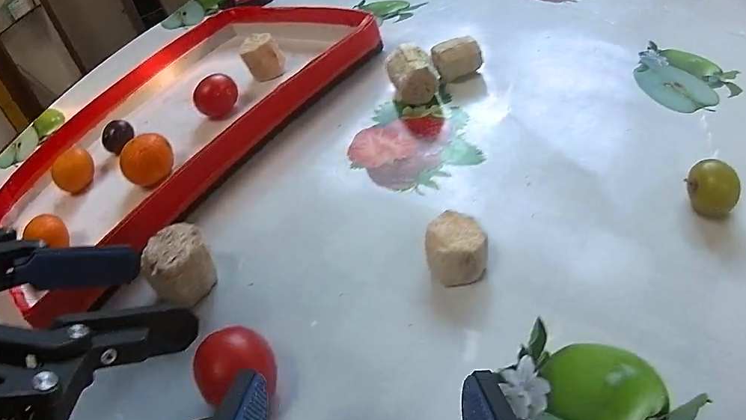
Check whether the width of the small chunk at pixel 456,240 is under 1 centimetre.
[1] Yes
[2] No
[2]
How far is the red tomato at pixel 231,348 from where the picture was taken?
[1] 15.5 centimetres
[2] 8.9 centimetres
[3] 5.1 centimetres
[1]
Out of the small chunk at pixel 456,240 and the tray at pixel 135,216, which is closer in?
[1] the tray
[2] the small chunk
[2]
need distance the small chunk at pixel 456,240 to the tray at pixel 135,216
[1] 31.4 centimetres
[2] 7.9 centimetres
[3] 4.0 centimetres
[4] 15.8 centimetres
[4]
